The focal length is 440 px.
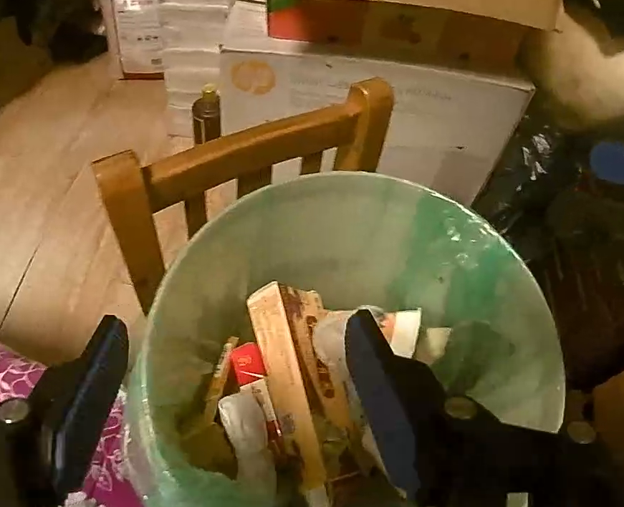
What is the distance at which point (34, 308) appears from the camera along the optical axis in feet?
2.454

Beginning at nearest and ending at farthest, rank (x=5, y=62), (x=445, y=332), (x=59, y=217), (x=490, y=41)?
(x=445, y=332) → (x=490, y=41) → (x=59, y=217) → (x=5, y=62)

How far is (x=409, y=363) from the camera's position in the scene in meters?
0.098

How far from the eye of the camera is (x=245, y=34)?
22.93 inches

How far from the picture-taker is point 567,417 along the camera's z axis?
55.1cm

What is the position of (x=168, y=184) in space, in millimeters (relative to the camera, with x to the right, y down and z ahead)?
(-101, -49, 296)

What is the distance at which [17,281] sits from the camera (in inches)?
30.40

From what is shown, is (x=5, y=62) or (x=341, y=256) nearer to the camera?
(x=341, y=256)

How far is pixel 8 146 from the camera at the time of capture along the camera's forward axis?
0.972 metres

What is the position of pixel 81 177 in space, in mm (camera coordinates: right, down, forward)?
(-557, -180, 951)

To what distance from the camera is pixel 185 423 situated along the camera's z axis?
0.260 metres

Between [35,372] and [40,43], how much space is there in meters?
1.294

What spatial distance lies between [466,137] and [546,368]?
532 millimetres

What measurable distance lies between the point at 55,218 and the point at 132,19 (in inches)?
23.04

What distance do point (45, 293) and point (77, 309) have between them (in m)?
0.085

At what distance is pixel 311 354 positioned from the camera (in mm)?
298

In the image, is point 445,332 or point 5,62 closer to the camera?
point 445,332

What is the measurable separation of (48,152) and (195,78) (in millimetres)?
458

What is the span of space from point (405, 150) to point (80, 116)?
90.5 centimetres

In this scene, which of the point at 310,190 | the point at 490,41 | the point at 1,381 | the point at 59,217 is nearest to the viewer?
the point at 1,381

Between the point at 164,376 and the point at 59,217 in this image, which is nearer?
the point at 164,376

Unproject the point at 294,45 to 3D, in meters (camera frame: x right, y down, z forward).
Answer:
(-0.018, -0.296, 0.578)

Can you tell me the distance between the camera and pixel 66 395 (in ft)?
0.247
